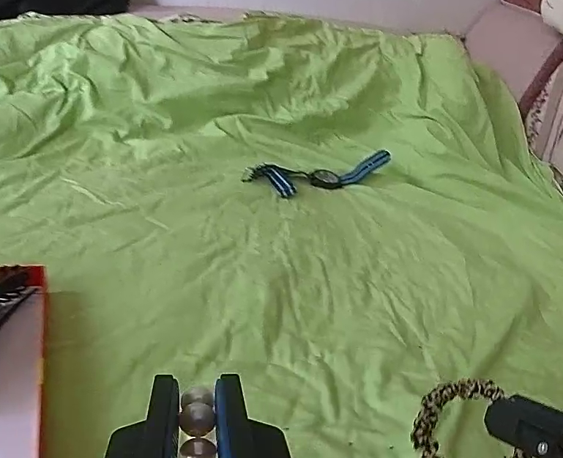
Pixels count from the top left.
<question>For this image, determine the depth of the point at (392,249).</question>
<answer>It's roughly 51.6 centimetres from the lens.</answer>
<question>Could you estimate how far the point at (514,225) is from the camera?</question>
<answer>Looks like 58.4 centimetres.</answer>
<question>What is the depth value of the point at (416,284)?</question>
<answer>46.5 centimetres.</answer>
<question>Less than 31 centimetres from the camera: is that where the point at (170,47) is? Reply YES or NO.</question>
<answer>NO.</answer>
